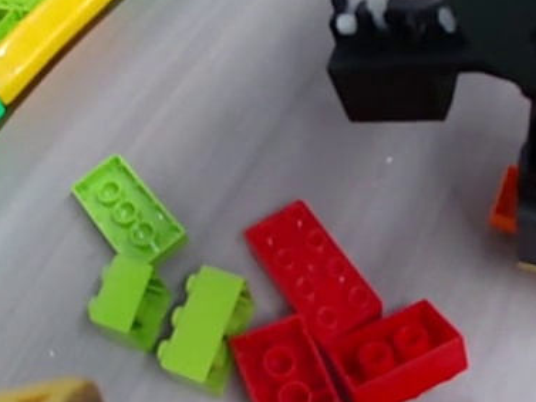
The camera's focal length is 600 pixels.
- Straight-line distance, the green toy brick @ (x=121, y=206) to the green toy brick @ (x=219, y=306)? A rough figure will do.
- 3 inches.
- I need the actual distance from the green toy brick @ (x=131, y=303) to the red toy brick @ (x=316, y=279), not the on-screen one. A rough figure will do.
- 3 inches.
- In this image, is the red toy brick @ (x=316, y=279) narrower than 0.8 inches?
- No.
